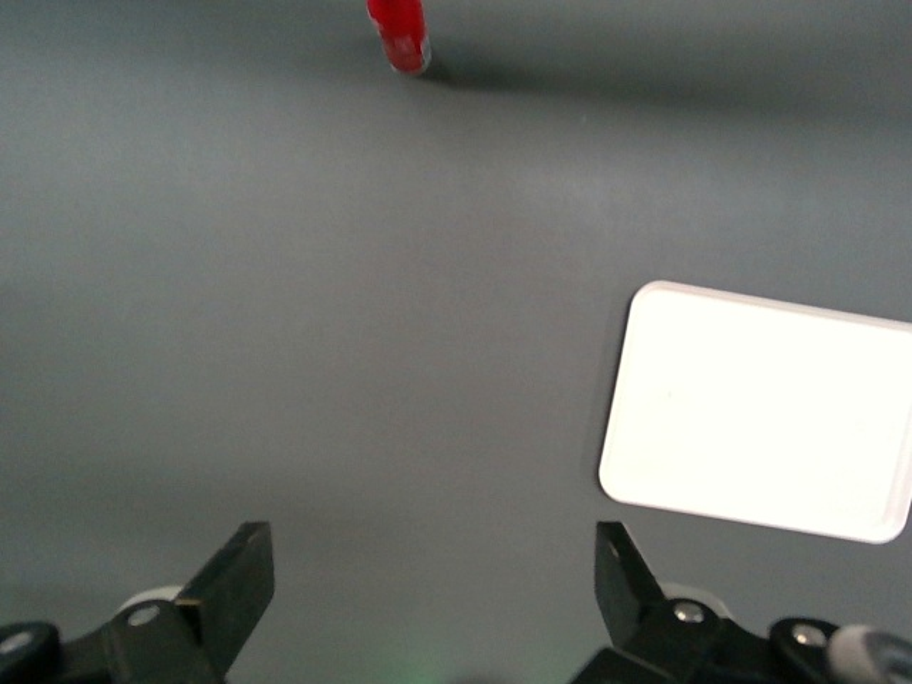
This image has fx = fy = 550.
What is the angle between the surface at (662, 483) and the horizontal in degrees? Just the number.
0

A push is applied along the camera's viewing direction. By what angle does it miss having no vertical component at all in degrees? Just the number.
86

